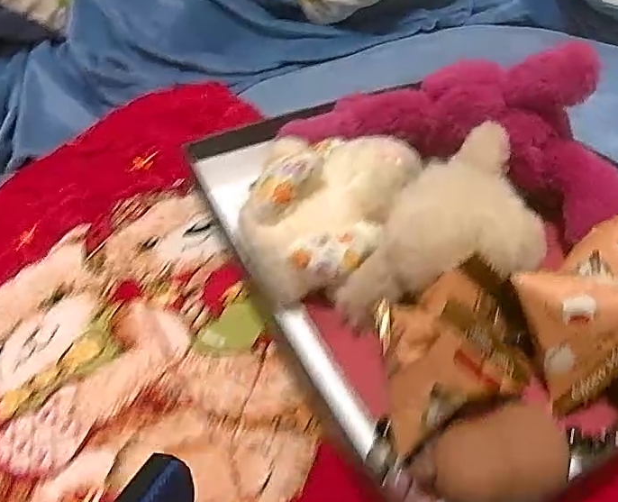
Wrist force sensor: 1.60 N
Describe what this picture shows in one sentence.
Fluffy cream and magenta items and orange-brown packets sit in a shallow tray-like container on a red blanket with cartoon animals, with blue fabric behind.
Along the viewing direction, how far away is the cream plush toy seen at (415, 222), in metres?
0.204 meters.
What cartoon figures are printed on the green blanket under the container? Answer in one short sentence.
The blanket is red, not green, and it shows light-coloured cartoon animals.
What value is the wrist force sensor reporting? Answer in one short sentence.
The wrist force sensor reads 1.60 N.
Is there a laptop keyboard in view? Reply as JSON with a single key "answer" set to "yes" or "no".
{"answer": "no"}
